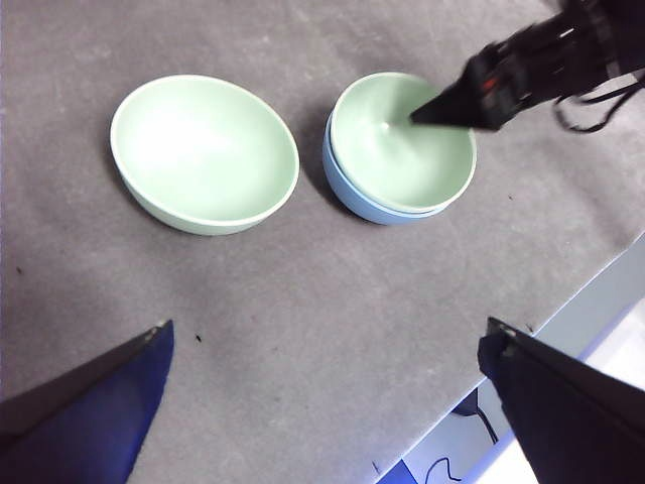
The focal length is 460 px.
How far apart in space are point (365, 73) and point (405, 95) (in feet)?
0.390

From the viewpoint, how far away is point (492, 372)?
0.375 feet

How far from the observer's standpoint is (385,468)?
34.0 centimetres

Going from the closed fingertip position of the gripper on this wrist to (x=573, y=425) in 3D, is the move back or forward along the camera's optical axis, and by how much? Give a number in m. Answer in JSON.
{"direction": "back", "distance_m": 0.038}

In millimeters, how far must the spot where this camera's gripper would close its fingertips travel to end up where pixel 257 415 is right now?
225

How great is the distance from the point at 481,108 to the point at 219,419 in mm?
307

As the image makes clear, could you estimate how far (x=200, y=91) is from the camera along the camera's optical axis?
37.5 centimetres

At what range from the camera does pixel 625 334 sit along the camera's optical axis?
19.93 inches

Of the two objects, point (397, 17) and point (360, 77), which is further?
point (397, 17)

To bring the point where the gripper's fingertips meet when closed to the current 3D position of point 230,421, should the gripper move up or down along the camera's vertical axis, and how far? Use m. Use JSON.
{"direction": "down", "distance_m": 0.093}

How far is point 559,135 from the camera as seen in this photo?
0.651m

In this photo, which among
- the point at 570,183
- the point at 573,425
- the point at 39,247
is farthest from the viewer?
the point at 570,183

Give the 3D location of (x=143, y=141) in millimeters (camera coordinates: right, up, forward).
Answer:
(-144, 78, 356)

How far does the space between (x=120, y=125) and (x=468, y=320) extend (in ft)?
1.110

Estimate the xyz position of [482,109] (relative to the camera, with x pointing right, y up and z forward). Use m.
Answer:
(0.122, 0.107, 0.369)

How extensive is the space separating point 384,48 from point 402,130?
0.178 meters

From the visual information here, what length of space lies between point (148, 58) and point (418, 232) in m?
0.308

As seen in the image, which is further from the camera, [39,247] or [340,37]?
[340,37]

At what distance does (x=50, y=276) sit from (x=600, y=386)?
32.9 centimetres

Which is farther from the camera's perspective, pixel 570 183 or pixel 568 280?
pixel 570 183

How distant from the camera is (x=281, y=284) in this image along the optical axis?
1.235 ft

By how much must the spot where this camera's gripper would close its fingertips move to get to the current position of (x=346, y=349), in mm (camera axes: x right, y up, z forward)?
(12, -57, 248)

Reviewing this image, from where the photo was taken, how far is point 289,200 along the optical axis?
0.421 meters

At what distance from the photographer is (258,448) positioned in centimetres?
31.3

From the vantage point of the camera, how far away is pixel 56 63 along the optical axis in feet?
1.286

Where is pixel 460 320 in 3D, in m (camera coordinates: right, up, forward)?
(0.122, -0.073, 0.431)

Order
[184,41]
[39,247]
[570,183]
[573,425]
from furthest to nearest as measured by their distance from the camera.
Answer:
[570,183] > [184,41] > [39,247] > [573,425]
